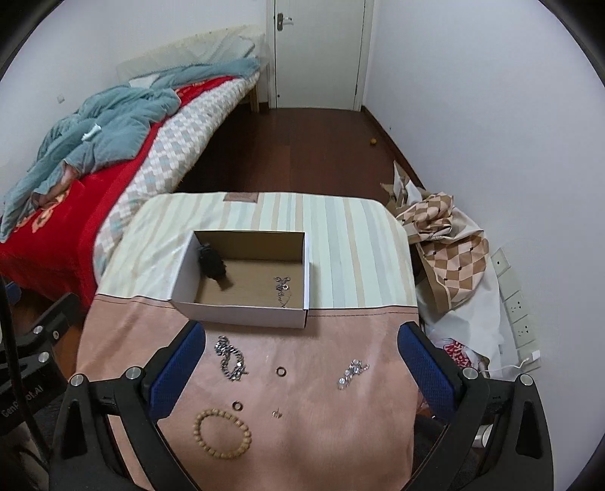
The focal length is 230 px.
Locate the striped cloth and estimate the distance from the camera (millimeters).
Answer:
[340,234], 423 millimeters

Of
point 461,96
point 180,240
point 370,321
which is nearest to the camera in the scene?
point 370,321

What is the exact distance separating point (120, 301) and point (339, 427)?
15.97 inches

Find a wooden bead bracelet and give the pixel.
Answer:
[222, 434]

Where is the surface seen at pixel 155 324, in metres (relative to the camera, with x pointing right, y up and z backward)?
(-0.231, -0.108, -0.307)

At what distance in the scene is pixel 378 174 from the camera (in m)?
1.334

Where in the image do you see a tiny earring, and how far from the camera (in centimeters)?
[278, 413], 24.8 centimeters

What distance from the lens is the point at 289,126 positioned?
5.662 ft

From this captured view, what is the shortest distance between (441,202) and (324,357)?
67.8 cm

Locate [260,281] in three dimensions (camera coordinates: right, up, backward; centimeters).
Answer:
(-6.4, -4.0, -36.2)

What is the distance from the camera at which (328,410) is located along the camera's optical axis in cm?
25.2

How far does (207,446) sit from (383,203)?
1239 mm

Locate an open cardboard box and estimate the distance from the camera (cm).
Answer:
[242, 315], 28.4 cm

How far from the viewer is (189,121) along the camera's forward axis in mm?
729

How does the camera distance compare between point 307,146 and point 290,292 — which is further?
point 307,146

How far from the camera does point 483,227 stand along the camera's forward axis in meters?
0.699

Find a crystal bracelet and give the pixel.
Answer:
(352, 371)

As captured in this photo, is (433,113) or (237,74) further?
(237,74)

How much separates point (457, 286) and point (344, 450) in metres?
0.587

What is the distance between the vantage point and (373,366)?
0.287 metres

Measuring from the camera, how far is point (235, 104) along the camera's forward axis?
108.4cm

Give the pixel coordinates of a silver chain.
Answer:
[229,358]

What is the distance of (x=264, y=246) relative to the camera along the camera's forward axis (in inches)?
14.07
